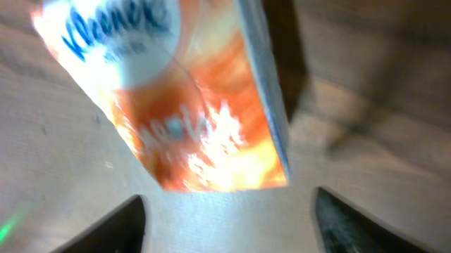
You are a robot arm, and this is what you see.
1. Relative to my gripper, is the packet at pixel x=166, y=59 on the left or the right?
left
